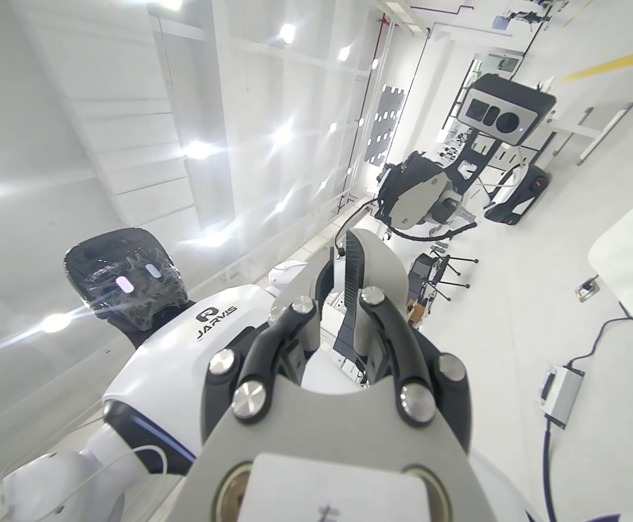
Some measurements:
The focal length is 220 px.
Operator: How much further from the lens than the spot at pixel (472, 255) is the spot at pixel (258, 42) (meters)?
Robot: 0.70 metres
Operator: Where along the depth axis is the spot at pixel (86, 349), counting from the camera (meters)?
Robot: 4.04 metres
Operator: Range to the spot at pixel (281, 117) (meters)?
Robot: 5.19 metres
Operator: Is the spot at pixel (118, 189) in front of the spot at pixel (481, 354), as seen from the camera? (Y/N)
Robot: N
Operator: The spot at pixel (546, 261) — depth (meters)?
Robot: 1.76 metres
